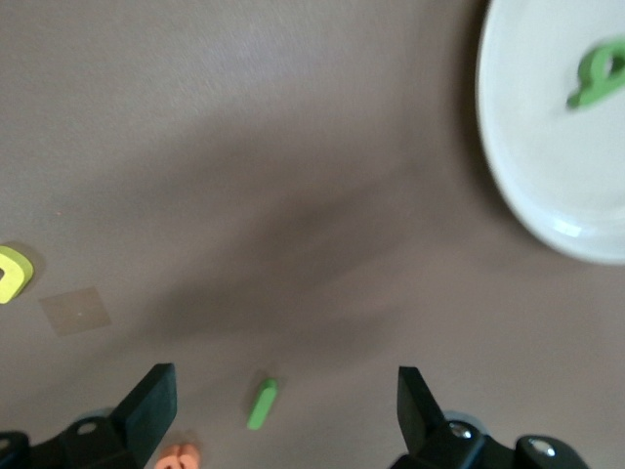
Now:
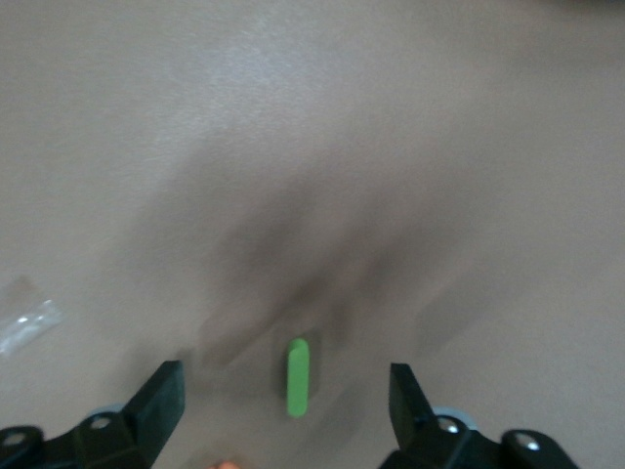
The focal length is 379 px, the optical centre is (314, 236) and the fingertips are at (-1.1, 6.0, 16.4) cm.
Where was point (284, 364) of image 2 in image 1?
[255, 395]
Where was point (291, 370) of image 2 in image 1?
[260, 400]
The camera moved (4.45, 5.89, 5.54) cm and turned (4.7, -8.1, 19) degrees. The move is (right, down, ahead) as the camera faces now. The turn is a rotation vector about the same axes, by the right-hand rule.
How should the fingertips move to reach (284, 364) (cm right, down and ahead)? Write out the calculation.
Same point in image 1: (255, 395)
Lens distortion: small
With the camera's turn undone = (255, 395) rotated by (-4.7, 8.1, -19) degrees = (369, 434)
Shift in x = 369 − 284 = 85 px
Pixels from centre = 369 − 314 = 55 px
Depth = (focal length × move right − pixels from centre × move ahead) / shift = (379 × 4.45 − 55 × 5.54) / 85 = (1686.55 − 304.7) / 85 = 1381.85 / 85 = 16.3 cm
Right of the camera = (x − centre x) × depth / focal length = (284 − 314) × 16.3 / 379 = -1.3 cm
Down from the camera = (y − centre y) × depth / focal length = (364 − 236) × 16.3 / 379 = 5.5 cm
Offset = (right, down, depth) − fingertips = (-1.3, 5.5, 16.3) − (-1.1, 6.0, 16.4) = (-0.2, -0.5, -0.1) cm
If I closed now, would that point be between the fingertips? yes
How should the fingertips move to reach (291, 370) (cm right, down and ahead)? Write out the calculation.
Same point in image 1: (260, 400)
Lens distortion: small
With the camera's turn undone = (260, 400) rotated by (-4.7, 8.1, -19) degrees = (376, 438)
Shift in x = 376 − 291 = 85 px
Pixels from centre = 376 − 314 = 62 px
Depth = (focal length × move right − pixels from centre × move ahead) / shift = (379 × 4.45 − 62 × 5.54) / 85 = (1686.55 − 343.48) / 85 = 1343.07 / 85 = 15.8 cm
Right of the camera = (x − centre x) × depth / focal length = (291 − 314) × 15.8 / 379 = -1.0 cm
Down from the camera = (y − centre y) × depth / focal length = (370 − 236) × 15.8 / 379 = 5.6 cm
Offset = (right, down, depth) − fingertips = (-1.0, 5.6, 15.8) − (-1.1, 6.0, 16.4) = (0.1, -0.4, -0.6) cm
If I closed now, would that point be between the fingertips? yes
